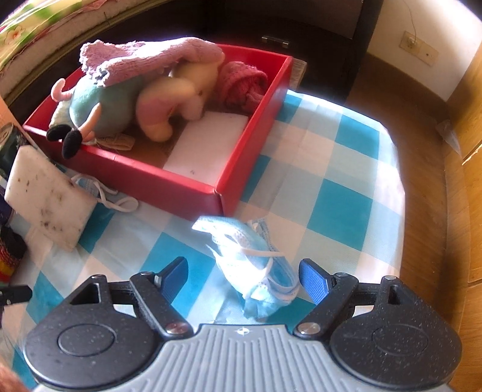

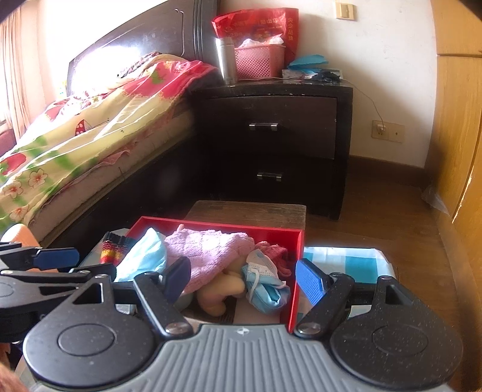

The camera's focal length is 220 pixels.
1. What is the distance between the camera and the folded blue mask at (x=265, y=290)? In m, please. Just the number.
0.240
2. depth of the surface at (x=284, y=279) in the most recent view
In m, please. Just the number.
0.285
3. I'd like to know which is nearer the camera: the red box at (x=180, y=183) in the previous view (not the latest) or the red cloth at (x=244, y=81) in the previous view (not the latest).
red box
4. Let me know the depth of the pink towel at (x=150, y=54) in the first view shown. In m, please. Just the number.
0.138
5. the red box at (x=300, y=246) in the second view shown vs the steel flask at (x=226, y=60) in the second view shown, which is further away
steel flask
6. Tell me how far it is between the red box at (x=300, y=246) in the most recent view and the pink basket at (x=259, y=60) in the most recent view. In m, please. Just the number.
0.741
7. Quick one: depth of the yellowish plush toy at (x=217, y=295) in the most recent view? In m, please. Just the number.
0.247
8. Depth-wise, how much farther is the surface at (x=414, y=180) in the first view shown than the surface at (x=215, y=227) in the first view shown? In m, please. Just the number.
0.413
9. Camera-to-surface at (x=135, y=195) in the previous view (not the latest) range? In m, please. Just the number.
0.187
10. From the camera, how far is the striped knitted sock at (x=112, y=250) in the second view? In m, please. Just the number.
0.281
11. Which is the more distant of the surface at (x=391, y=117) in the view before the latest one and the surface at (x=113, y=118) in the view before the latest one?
surface at (x=391, y=117) in the view before the latest one
